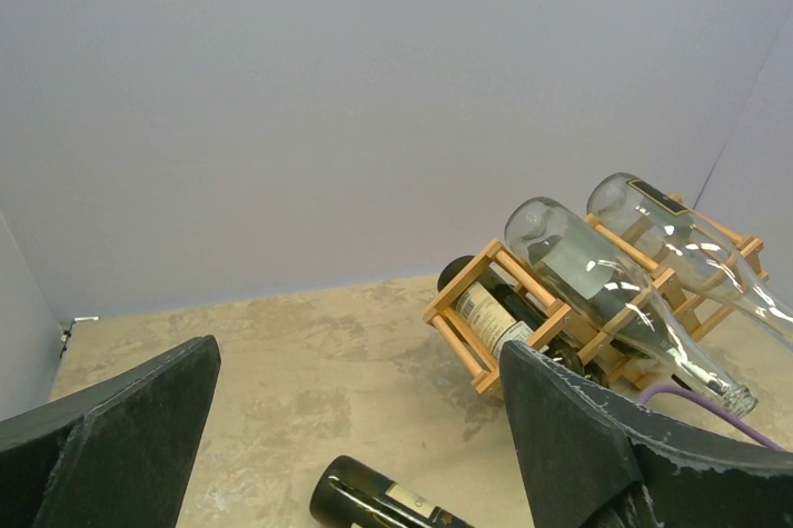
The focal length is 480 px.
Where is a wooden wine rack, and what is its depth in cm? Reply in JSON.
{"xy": [564, 321], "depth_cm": 47.0}
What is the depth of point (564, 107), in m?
0.761
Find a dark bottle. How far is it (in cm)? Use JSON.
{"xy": [357, 499], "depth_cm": 46.9}
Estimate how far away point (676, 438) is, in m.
0.074
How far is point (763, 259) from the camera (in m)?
0.843
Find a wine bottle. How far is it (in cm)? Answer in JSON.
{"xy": [682, 239], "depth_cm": 55.1}
